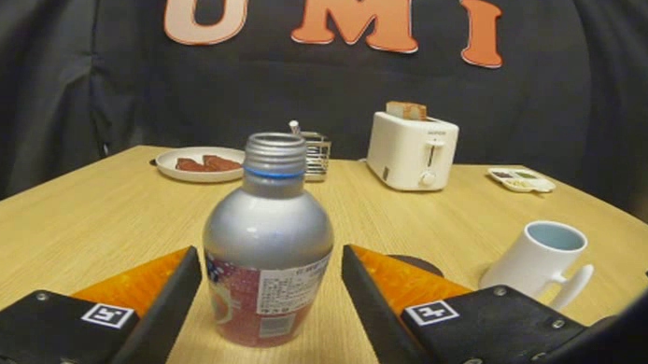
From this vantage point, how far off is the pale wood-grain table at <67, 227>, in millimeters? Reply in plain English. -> From where the picture was taken, the pale wood-grain table at <67, 227> is about 302 mm away.
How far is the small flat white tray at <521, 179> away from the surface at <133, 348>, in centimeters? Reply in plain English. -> The estimated distance from the surface at <133, 348> to the small flat white tray at <521, 179> is 83.1 cm.
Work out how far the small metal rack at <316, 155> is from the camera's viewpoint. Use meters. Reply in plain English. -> From the lens, the small metal rack at <316, 155> is about 0.631 m away.
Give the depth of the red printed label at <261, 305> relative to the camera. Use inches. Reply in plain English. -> In this image, the depth of the red printed label at <261, 305> is roughly 6.3 in.
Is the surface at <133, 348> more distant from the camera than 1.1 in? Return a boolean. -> true
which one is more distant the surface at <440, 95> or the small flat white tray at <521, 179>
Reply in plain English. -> Of the surface at <440, 95> and the small flat white tray at <521, 179>, the more remote from the camera is the surface at <440, 95>.
